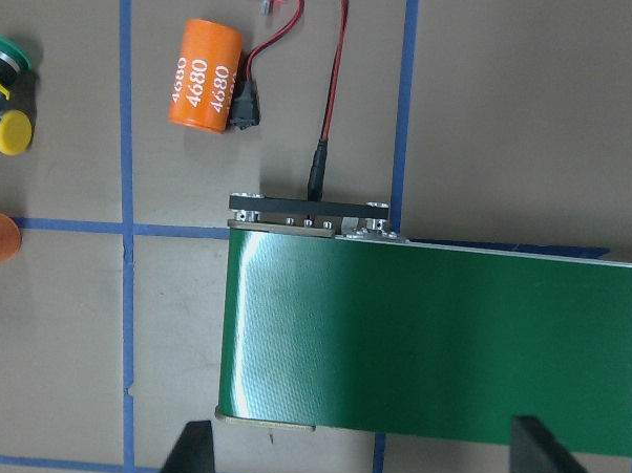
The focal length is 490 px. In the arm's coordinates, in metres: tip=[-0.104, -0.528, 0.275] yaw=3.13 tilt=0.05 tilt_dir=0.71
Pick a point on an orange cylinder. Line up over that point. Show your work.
Orange cylinder: at (208, 60)
Where the gripper would land: (348, 291)
Error right in the picture ≈ -0.105 m
Error up in the picture ≈ 0.175 m
Picture right, in the arm's axes = (cos(yaw), sin(yaw)) = (cos(3.13), sin(3.13)) = (-1.000, 0.012)
Picture up, in the arm's axes = (-sin(yaw), cos(yaw)) = (-0.012, -1.000)
Move = error right × picture right + error up × picture up = -0.105 × (-1.000, 0.012) + 0.175 × (-0.012, -1.000) = (0.103, -0.176) m
New position = tip + move = (-0.104, -0.528) + (0.103, -0.176) = (-0.001, -0.704) m
Distance to move = √(0.103² + (-0.176)²) = 0.204 m
Already lined up (within 0.02 m)? 0.204 ≥ 0.02, so no
